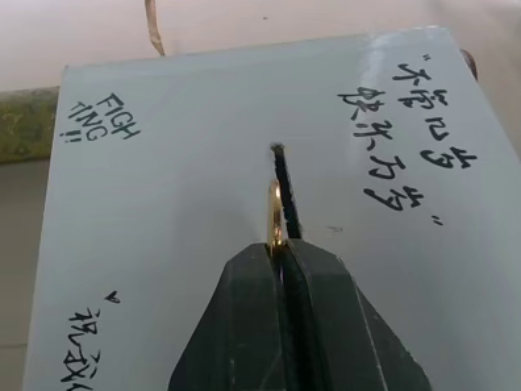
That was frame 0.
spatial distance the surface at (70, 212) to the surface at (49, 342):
34 mm
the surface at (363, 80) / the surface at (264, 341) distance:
101 mm
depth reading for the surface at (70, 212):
127 mm
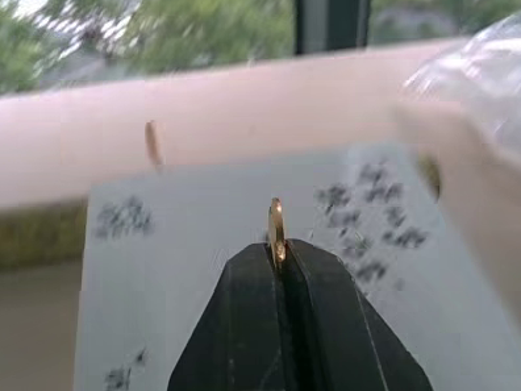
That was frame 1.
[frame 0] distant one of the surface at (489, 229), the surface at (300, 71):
The surface at (300, 71)
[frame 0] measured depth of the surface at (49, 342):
106 mm
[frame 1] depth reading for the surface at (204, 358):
65 mm
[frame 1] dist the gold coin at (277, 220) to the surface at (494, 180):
347 mm
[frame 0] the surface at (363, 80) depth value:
148 mm
